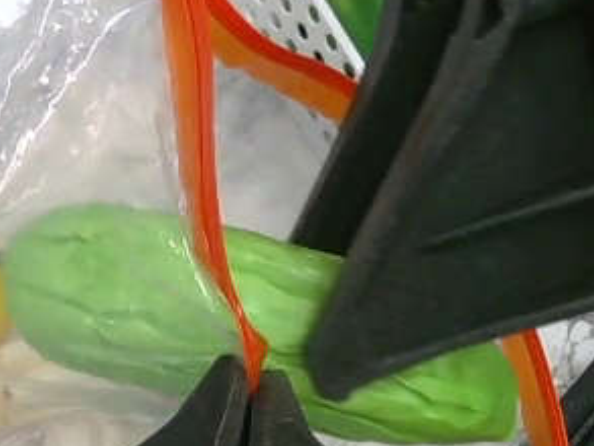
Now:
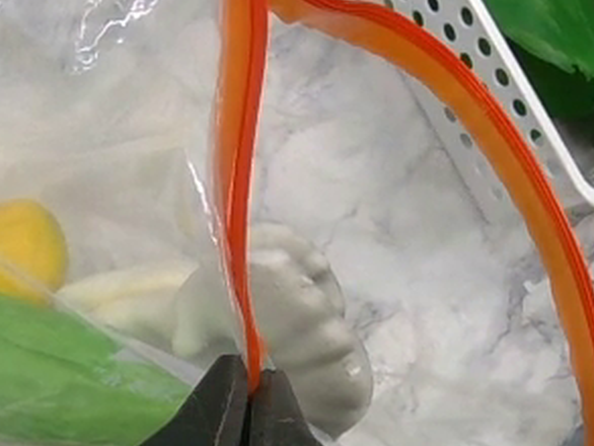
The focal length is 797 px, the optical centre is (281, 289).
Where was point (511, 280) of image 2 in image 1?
hidden
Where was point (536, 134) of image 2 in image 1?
hidden
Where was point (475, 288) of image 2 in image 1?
hidden
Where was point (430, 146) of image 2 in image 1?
hidden
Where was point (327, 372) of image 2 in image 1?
hidden
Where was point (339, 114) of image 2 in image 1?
[263, 166]
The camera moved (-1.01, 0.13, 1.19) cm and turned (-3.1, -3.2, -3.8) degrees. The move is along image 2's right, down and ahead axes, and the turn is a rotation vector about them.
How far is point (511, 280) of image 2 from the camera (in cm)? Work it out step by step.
In image 1: hidden, so can't triangulate
Estimated depth ≈ 40.5 cm
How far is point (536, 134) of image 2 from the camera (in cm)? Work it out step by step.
In image 1: hidden, so can't triangulate
Estimated depth ≈ 33.1 cm
